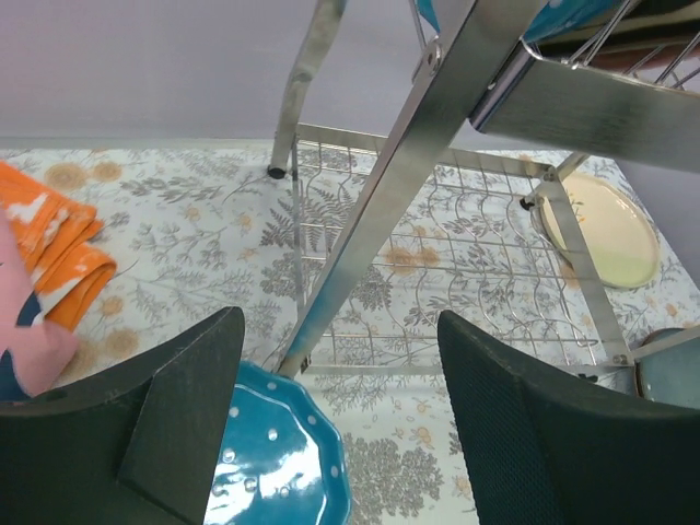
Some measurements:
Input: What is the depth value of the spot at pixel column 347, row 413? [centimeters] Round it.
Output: Maybe 42 cm.
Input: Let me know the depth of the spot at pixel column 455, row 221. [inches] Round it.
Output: I'd estimate 23 in.
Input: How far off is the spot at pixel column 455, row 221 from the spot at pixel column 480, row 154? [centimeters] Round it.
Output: About 9 cm, straight-line.
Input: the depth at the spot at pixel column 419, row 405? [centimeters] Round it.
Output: I'd estimate 45 cm.
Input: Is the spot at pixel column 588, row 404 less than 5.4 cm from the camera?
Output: No.
